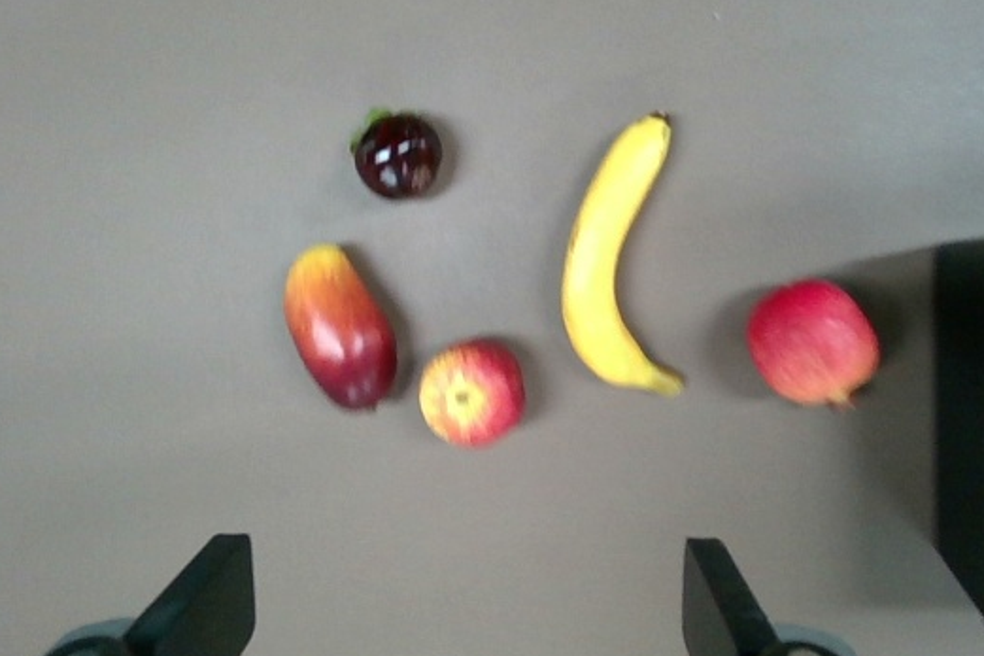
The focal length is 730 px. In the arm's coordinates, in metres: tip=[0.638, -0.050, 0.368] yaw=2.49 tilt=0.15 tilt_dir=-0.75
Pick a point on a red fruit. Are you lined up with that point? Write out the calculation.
Red fruit: at (813, 343)
Going straight down, the gripper lands at: (574, 352)
Offset right in the image ~ 0.147 m
Offset up in the image ~ 0.012 m
Image right, in the arm's axes = (cos(yaw), sin(yaw)) = (cos(2.49), sin(2.49)) = (-0.795, 0.606)
Image up, in the arm's axes = (-sin(yaw), cos(yaw)) = (-0.606, -0.795)
Move = offset right * image right + offset up * image up = 0.147 * (-0.795, 0.606) + 0.012 * (-0.606, -0.795) = (-0.124, 0.080) m
Goal = tip + move = (0.638, -0.050) + (-0.124, 0.080) = (0.514, 0.030) m
Length of the move = sqrt((-0.124)**2 + 0.080**2) = 0.148 m
Lined up (within 0.02 m)? 0.148 >= 0.02, so no
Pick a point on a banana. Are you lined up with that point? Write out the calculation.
Banana: at (597, 333)
Going straight down, the gripper lands at: (574, 352)
Offset right in the image ~ 0.016 m
Offset up in the image ~ 0.014 m
Image right, in the arm's axes = (cos(yaw), sin(yaw)) = (cos(2.49), sin(2.49)) = (-0.795, 0.606)
Image up, in the arm's axes = (-sin(yaw), cos(yaw)) = (-0.606, -0.795)
Move = offset right * image right + offset up * image up = 0.016 * (-0.795, 0.606) + 0.014 * (-0.606, -0.795) = (-0.021, -0.001) m
Goal = tip + move = (0.638, -0.050) + (-0.021, -0.001) = (0.617, -0.051) m
Length of the move = sqrt((-0.021)**2 + (-0.001)**2) = 0.021 m
Lined up (within 0.02 m)? 0.021 >= 0.02, so no
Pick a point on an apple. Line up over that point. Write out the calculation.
Apple: at (473, 386)
Going straight down, the gripper lands at: (574, 352)
Offset right in the image ~ -0.065 m
Offset up in the image ~ -0.018 m
Image right, in the arm's axes = (cos(yaw), sin(yaw)) = (cos(2.49), sin(2.49)) = (-0.795, 0.606)
Image up, in the arm's axes = (-sin(yaw), cos(yaw)) = (-0.606, -0.795)
Move = offset right * image right + offset up * image up = -0.065 * (-0.795, 0.606) + (-0.018) * (-0.606, -0.795) = (0.063, -0.025) m
Goal = tip + move = (0.638, -0.050) + (0.063, -0.025) = (0.701, -0.075) m
Length of the move = sqrt(0.063**2 + (-0.025)**2) = 0.068 m
Already lined up (within 0.02 m)? 0.068 >= 0.02, so no
